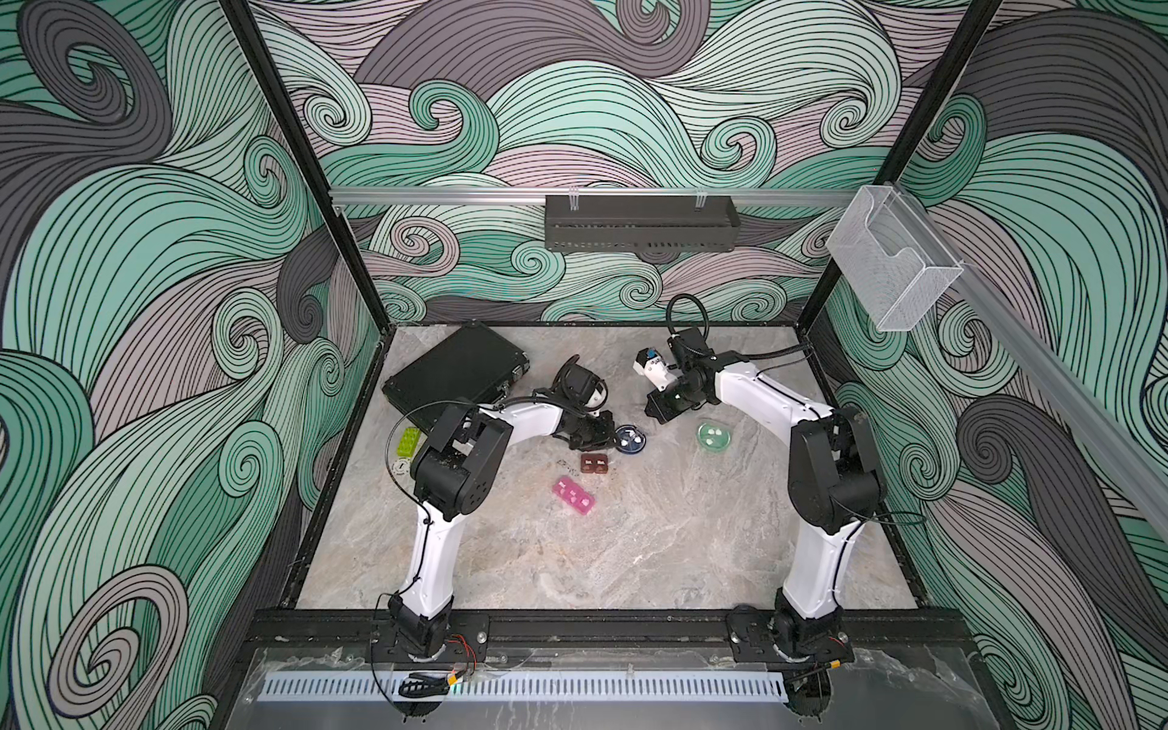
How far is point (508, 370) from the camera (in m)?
1.054
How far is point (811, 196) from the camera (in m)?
0.969
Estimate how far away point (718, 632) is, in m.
0.764
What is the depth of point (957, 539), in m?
0.789
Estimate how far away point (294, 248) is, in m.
0.894
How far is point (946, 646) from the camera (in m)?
0.745
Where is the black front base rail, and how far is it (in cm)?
(614, 626), 77.3 cm
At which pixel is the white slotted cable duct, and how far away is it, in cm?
(471, 687), 71.2 cm
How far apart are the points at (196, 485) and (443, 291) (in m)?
0.668
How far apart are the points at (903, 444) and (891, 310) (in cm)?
30.4
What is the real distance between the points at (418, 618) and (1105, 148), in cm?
111.2
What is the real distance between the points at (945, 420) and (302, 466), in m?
1.256
